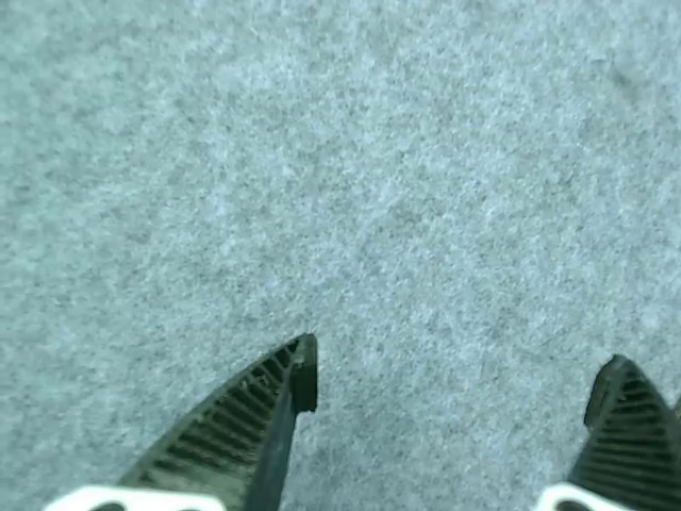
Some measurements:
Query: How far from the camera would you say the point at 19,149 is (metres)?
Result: 0.144 m
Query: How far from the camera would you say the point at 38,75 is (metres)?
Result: 0.148 m
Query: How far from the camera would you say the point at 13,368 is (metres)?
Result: 0.140 m
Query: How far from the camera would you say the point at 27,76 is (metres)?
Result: 0.147 m
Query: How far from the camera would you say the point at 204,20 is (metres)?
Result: 0.164 m
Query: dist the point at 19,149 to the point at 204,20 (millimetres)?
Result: 72 mm
